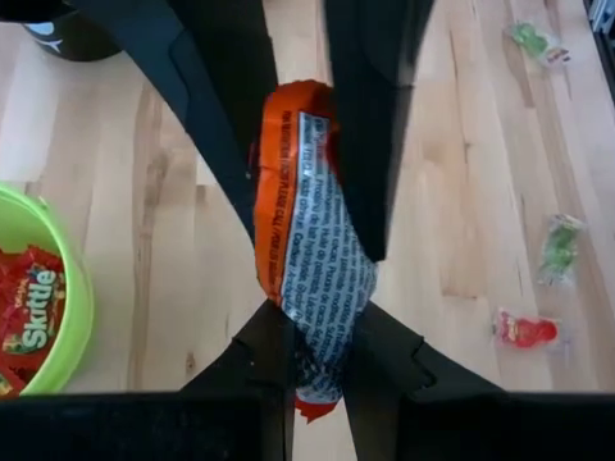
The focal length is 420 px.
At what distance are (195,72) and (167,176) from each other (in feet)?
1.00

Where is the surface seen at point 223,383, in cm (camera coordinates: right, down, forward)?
(-1.2, 2.2, 5.9)

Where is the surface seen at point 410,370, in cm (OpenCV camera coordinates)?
(1.6, 2.2, 6.6)

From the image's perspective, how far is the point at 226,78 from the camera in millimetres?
84

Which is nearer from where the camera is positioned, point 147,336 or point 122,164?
point 147,336

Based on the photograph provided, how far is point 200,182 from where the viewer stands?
0.37 m

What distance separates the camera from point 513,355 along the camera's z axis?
36.7 centimetres

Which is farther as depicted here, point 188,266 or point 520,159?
point 520,159

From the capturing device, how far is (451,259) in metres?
0.39

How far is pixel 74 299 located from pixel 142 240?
130 millimetres

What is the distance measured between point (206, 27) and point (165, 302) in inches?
11.16

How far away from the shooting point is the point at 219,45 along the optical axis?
84 millimetres

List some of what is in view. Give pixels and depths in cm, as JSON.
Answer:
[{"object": "orange candy packet", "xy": [306, 243], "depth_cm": 8.1}]

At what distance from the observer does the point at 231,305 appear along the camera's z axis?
338 mm

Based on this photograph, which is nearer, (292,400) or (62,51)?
(292,400)

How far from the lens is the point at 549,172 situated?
43.6cm

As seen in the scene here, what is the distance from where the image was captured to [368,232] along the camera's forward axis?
8.3 cm
